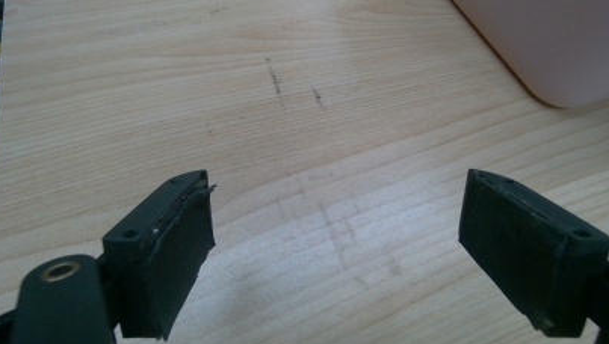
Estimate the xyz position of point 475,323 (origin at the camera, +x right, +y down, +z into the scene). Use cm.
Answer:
(7.2, 6.4, 13.9)

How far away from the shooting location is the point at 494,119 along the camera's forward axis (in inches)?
7.47

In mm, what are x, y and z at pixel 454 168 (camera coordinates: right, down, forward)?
(79, -2, 174)

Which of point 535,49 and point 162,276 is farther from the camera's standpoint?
point 535,49

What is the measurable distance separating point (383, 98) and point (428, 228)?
0.080 m

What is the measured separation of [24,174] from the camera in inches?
6.31

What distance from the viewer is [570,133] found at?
18.8 cm

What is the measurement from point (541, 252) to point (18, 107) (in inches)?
9.46

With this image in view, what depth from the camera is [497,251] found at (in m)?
0.084

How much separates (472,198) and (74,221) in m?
0.166

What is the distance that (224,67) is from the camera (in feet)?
0.653

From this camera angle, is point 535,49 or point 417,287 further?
point 535,49

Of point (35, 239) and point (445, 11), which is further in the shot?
point (445, 11)

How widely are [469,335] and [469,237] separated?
6.8 centimetres

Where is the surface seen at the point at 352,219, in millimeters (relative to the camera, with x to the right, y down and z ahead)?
(23, 23, 158)

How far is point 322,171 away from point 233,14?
0.435 ft

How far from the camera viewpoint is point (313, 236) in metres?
0.153

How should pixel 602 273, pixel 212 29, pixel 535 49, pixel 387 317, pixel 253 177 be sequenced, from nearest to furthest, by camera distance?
pixel 602 273 → pixel 387 317 → pixel 253 177 → pixel 535 49 → pixel 212 29

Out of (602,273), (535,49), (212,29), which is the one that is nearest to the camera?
(602,273)

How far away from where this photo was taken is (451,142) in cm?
18.1

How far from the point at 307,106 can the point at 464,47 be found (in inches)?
4.63

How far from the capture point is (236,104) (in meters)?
0.186

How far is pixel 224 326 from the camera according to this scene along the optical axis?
13.4 centimetres
